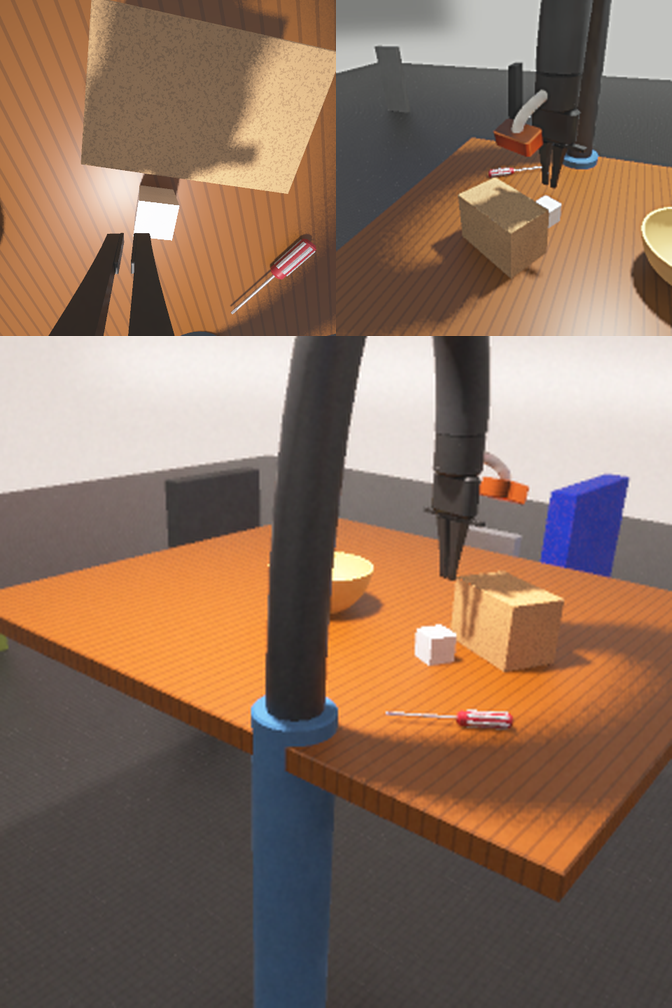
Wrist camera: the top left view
(1) Looking at this photo, what's the depth of the screwdriver at <285, 264> (m)?
Solution: Approximately 0.23 meters
(2) The spot at pixel <38, 234> and the box at <199, 98>: which one is nearer to the camera?
Solution: The box at <199, 98>
(3) How far off is the block at <156, 212> from whoever took this picture (m)?
Solution: Approximately 0.17 meters
(4) how far between the block at <156, 212> and the screwdriver at <285, 264>
Measure in m.
Solution: Approximately 0.18 meters
